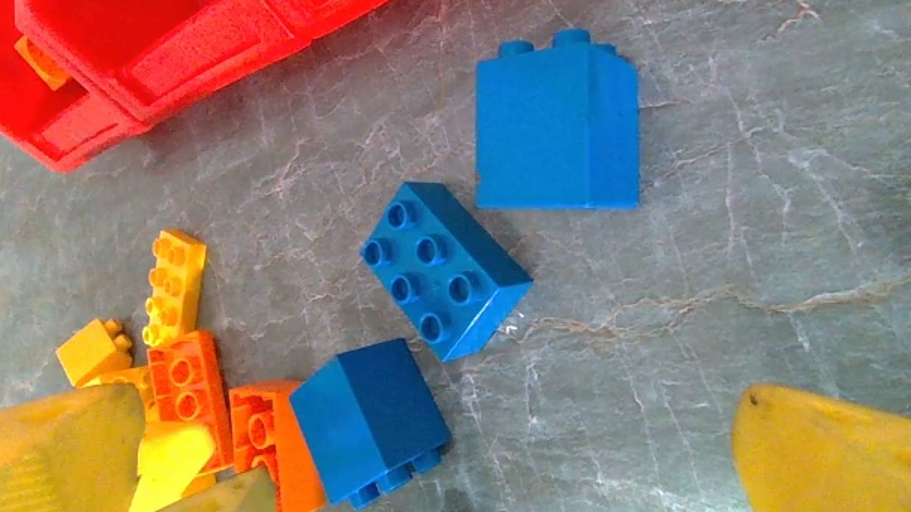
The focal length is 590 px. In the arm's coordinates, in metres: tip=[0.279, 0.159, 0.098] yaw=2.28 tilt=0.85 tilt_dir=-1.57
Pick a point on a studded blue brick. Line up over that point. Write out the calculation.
Studded blue brick: at (456, 283)
Where the gripper would land: (643, 338)
Gap right in the picture ≈ -0.046 m
Gap up in the picture ≈ 0.013 m
Picture right, in the arm's axes = (cos(yaw), sin(yaw)) = (cos(2.28), sin(2.28)) = (-0.651, 0.759)
Picture up, in the arm's axes = (-sin(yaw), cos(yaw)) = (-0.759, -0.651)
Move = gap right × picture right + gap up × picture up = -0.046 × (-0.651, 0.759) + 0.013 × (-0.759, -0.651) = (0.020, -0.043) m
New position = tip + move = (0.279, 0.159) + (0.020, -0.043) = (0.299, 0.116) m
Length of the move = √(0.020² + (-0.043)²) = 0.047 m
Lined up to begin with (within 0.02 m)? 0.047 ≥ 0.02, so no
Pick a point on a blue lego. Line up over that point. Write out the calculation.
Blue lego: at (556, 114)
Where the gripper would land: (643, 338)
Gap right in the picture ≈ -0.007 m
Gap up in the picture ≈ 0.056 m
Picture right, in the arm's axes = (cos(yaw), sin(yaw)) = (cos(2.28), sin(2.28)) = (-0.651, 0.759)
Picture up, in the arm's axes = (-sin(yaw), cos(yaw)) = (-0.759, -0.651)
Move = gap right × picture right + gap up × picture up = -0.007 × (-0.651, 0.759) + 0.056 × (-0.759, -0.651) = (-0.038, -0.042) m
New position = tip + move = (0.279, 0.159) + (-0.038, -0.042) = (0.241, 0.117) m
Length of the move = √((-0.038)² + (-0.042)²) = 0.057 m
Lined up to begin with (within 0.02 m)? 0.057 ≥ 0.02, so no
